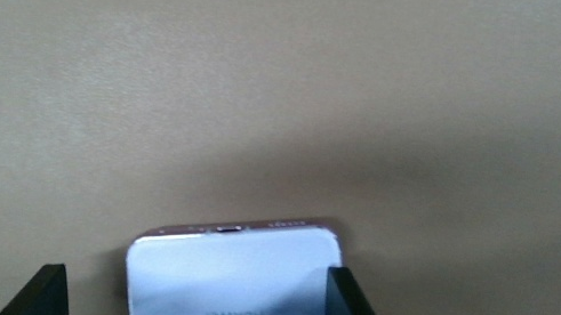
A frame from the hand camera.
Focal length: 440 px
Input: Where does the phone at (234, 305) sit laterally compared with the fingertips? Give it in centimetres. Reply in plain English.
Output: Centering the tool tip on the phone at (234, 305) calls for a sideways translation of 1.2 centimetres to the right.
